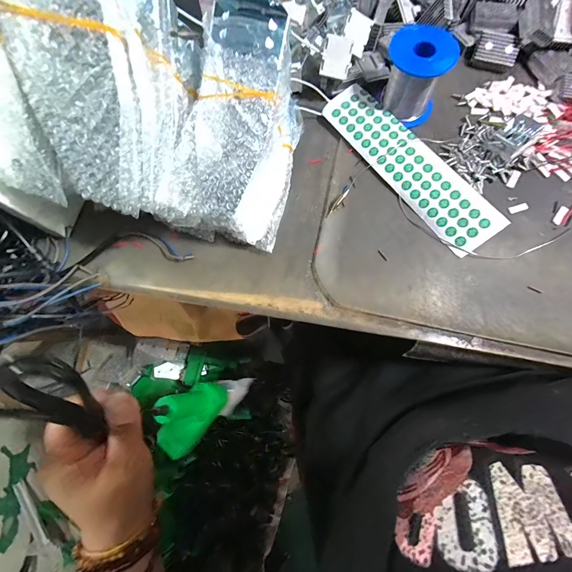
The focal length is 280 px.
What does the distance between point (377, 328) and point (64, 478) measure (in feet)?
0.86

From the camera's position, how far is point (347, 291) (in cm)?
26.7

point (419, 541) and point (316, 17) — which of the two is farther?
point (316, 17)

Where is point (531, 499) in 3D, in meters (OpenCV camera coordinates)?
(0.134, 0.117, 0.152)

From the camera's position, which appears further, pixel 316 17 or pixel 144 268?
pixel 316 17

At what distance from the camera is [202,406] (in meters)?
0.44

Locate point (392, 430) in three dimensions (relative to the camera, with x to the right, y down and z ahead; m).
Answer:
(0.111, 0.151, 0.291)

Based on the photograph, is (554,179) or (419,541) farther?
(554,179)

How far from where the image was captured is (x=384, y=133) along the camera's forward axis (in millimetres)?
300

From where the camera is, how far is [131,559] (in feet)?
0.65

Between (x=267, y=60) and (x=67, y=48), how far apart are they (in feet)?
0.41

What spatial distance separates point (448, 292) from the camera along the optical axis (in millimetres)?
267

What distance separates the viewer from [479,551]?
0.14m

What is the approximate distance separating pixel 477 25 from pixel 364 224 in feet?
0.97

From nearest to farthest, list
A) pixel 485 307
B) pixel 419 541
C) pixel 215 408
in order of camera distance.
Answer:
pixel 419 541, pixel 485 307, pixel 215 408

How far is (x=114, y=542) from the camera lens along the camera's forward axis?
19.9 centimetres

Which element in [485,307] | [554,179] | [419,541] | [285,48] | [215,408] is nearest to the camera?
[419,541]

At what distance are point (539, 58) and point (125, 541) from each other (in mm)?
627

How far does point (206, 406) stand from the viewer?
1.448 ft

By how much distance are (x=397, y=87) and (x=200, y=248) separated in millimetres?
267

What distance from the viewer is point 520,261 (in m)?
0.27

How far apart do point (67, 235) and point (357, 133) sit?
0.33m

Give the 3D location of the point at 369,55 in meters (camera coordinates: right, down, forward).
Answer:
(0.100, -0.277, 0.336)
